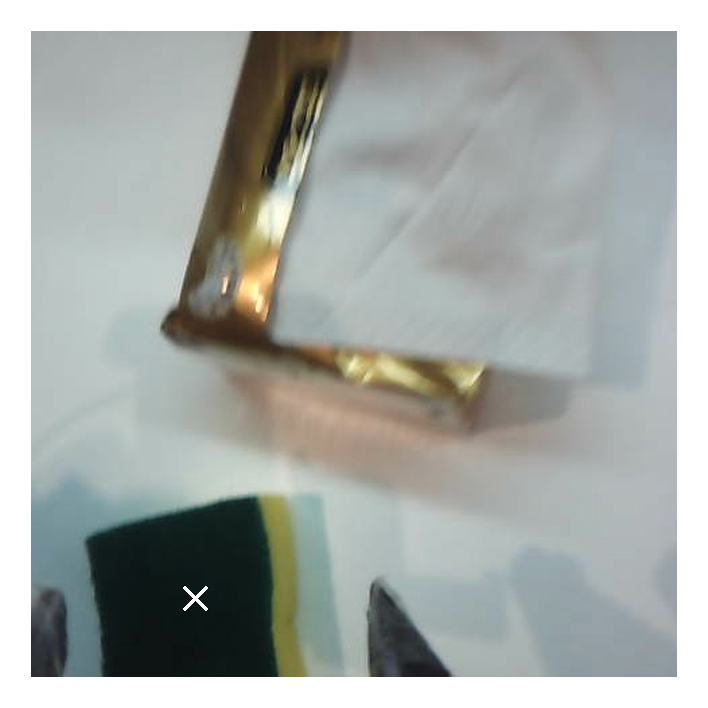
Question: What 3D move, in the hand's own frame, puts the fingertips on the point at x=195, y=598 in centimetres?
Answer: 2.0 left, 9.5 down, 6.9 forward

